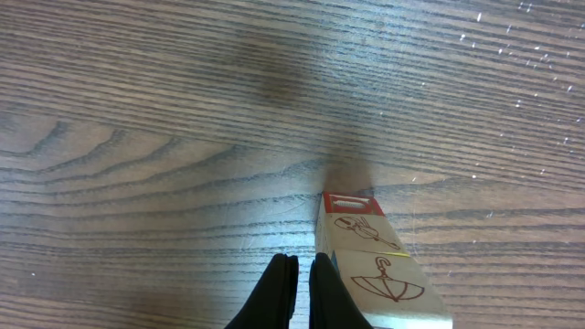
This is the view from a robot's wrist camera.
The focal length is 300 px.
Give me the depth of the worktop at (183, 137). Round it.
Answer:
~6 in.
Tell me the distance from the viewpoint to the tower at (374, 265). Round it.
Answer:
~4 in.
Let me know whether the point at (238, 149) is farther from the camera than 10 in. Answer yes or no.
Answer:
No.
